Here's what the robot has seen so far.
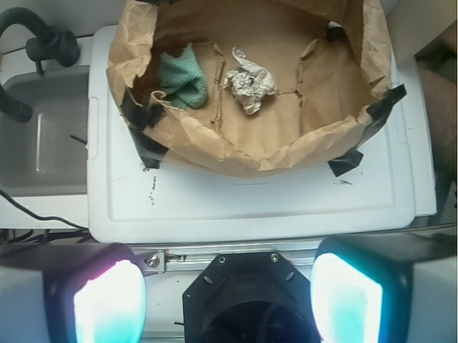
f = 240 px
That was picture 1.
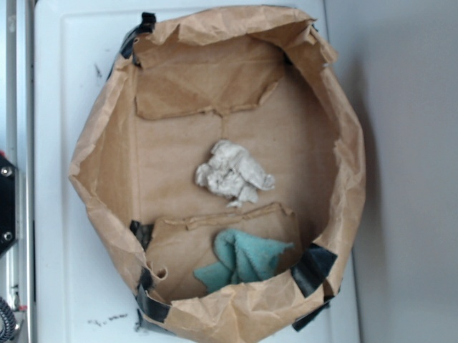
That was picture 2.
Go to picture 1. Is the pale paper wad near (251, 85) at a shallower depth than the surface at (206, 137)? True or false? False
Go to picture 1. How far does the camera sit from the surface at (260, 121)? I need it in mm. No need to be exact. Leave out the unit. 297
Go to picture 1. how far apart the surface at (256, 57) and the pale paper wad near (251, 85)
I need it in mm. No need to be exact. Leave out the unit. 55
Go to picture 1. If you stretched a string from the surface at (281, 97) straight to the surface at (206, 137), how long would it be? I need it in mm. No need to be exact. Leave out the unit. 165
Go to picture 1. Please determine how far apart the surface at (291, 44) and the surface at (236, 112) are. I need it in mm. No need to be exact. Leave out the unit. 117
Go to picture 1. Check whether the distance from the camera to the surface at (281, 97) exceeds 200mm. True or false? True
